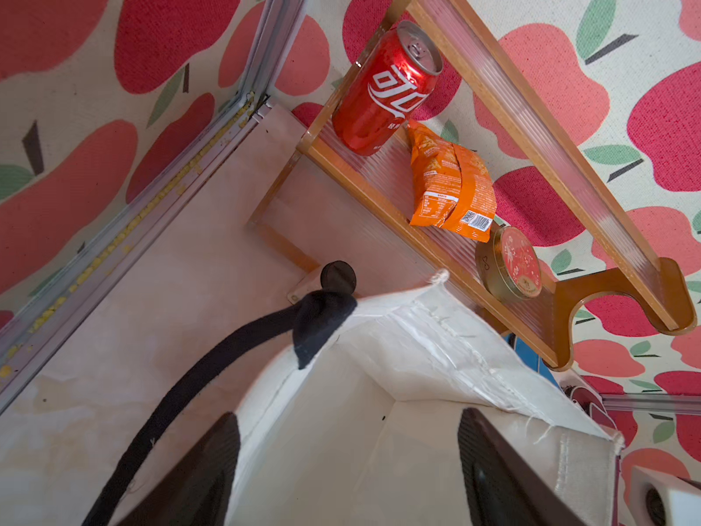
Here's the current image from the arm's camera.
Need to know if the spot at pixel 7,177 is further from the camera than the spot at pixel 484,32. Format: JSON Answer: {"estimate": false}
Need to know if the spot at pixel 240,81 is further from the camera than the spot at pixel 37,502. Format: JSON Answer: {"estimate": true}
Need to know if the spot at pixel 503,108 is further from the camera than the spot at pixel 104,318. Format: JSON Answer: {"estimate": false}
